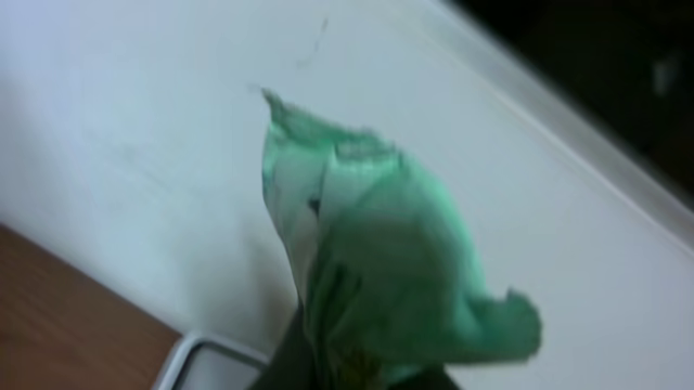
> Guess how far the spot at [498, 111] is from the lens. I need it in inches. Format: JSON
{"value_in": 9}
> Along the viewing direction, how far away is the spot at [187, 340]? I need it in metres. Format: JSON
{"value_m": 0.27}
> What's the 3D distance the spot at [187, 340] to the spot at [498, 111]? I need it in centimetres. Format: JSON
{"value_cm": 28}
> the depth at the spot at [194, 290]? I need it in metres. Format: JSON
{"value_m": 0.35}
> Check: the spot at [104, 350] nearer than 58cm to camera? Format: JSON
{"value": true}
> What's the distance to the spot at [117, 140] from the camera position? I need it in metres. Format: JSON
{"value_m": 0.28}
